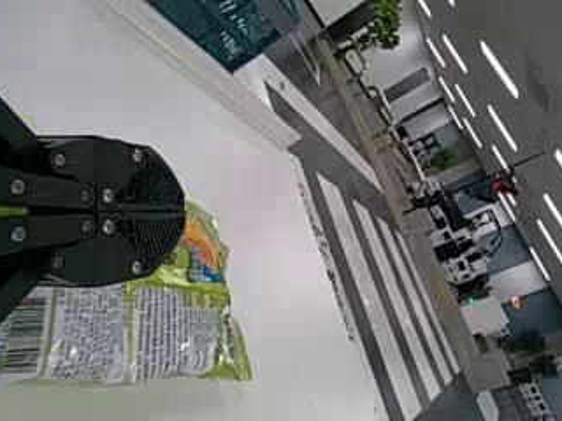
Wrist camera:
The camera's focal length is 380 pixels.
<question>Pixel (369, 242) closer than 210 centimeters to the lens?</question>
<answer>No.</answer>
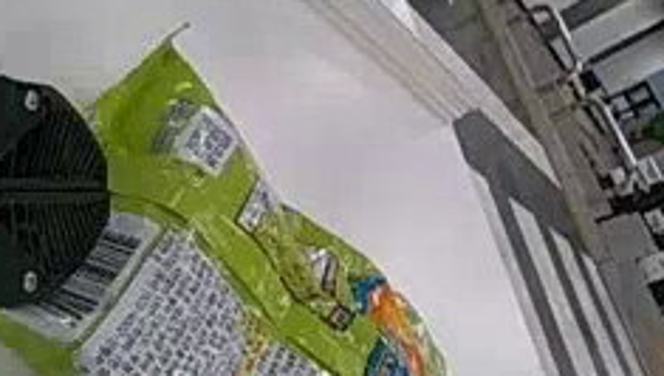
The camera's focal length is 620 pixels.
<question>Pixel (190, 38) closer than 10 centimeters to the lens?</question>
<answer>No.</answer>
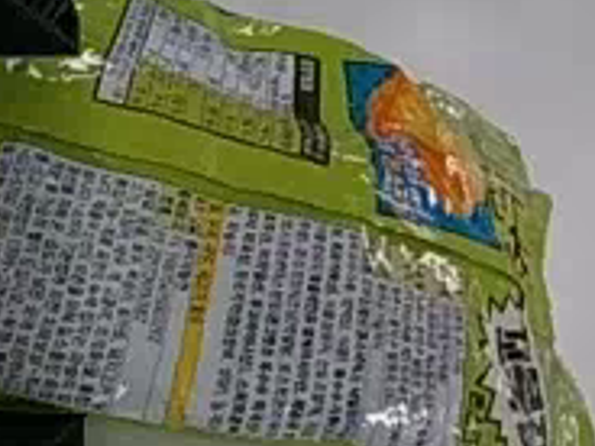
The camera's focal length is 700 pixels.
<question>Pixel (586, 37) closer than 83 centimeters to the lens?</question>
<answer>Yes.</answer>
